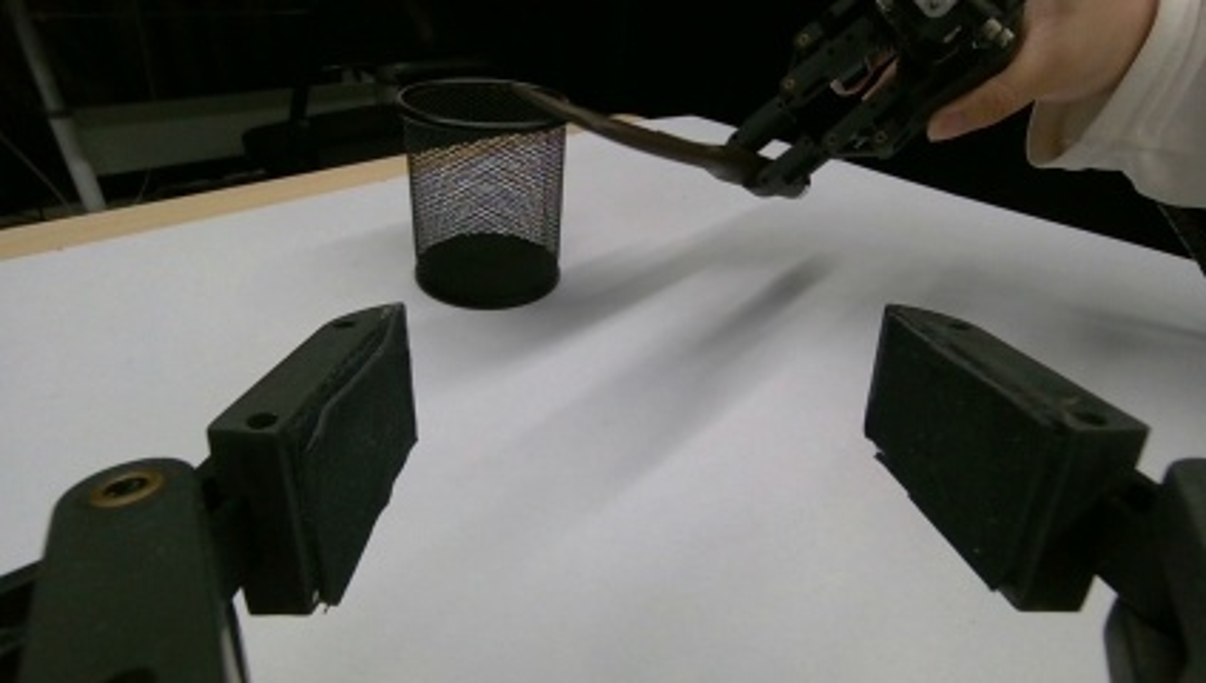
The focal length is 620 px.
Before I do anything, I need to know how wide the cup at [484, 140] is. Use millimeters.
74 mm
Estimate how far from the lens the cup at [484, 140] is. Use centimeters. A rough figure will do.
28 cm
